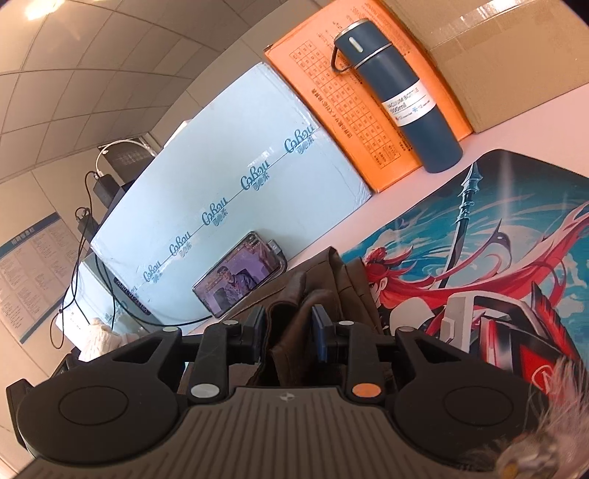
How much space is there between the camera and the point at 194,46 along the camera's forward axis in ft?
8.687

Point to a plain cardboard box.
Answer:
(515, 63)

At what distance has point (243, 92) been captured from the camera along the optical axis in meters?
0.364

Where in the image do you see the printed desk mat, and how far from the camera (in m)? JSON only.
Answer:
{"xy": [497, 236], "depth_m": 0.165}

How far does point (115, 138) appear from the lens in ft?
10.444

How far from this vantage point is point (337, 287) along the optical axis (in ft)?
0.766

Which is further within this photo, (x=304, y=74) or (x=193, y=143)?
(x=193, y=143)

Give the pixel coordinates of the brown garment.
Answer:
(295,295)

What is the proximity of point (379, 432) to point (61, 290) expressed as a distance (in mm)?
2653

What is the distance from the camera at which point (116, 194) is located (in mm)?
473

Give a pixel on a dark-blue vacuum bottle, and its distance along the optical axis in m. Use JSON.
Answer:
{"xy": [405, 100], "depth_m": 0.280}

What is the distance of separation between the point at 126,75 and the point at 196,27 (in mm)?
950

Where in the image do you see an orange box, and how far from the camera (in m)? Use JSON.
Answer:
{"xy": [353, 100], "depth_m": 0.354}

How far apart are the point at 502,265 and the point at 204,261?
1.391ft

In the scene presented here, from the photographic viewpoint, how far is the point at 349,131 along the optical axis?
1.243 ft

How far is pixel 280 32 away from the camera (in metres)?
3.040

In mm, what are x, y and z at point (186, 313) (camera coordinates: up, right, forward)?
(-132, -189, 498)

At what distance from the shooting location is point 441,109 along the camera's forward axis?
0.319 m

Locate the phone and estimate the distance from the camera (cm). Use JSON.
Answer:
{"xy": [241, 275], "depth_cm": 44.4}

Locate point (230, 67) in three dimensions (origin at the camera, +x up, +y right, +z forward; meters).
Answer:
(2.612, -0.792, 3.392)

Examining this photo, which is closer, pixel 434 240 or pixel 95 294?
pixel 434 240

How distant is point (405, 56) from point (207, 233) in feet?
1.372

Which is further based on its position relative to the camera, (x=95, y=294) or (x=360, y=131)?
(x=95, y=294)
